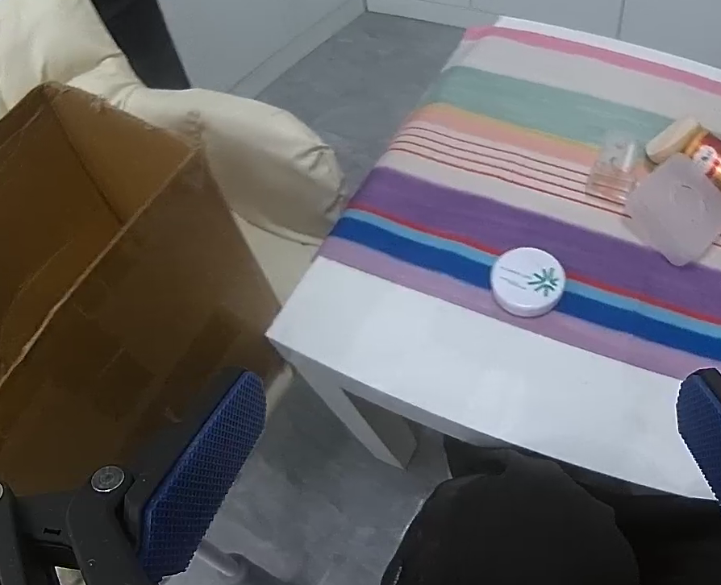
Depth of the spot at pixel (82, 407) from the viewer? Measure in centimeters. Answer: about 25.6 cm
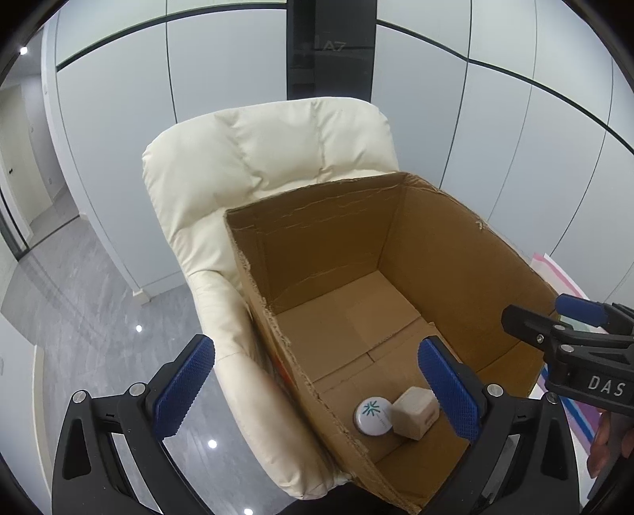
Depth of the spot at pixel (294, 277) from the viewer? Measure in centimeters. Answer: about 37.2 cm
